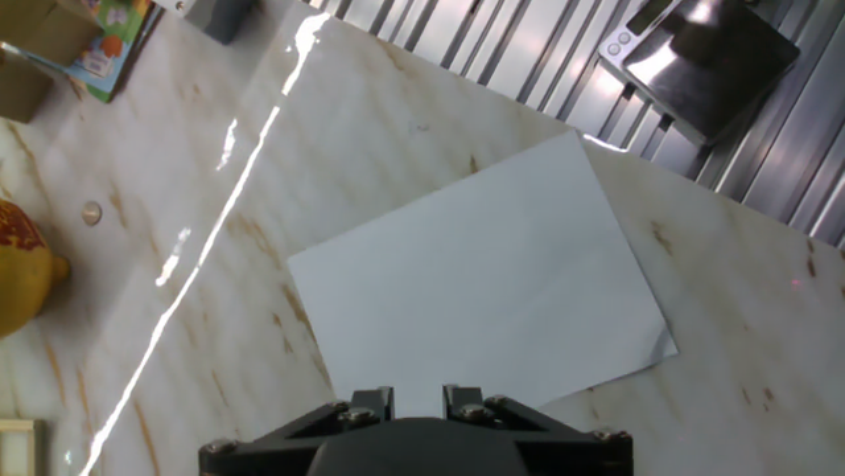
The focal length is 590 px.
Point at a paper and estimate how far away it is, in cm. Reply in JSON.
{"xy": [482, 291], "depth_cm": 53.8}
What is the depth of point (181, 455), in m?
0.593
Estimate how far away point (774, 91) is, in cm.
50.0
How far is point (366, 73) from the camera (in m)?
0.577
